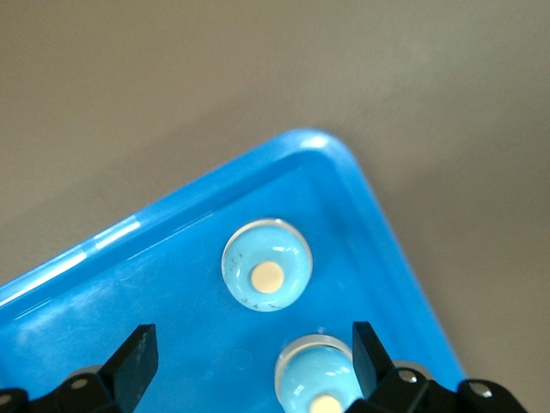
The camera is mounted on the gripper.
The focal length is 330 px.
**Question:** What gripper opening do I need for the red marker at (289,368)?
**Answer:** red marker not found

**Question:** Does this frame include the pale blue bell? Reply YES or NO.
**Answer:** YES

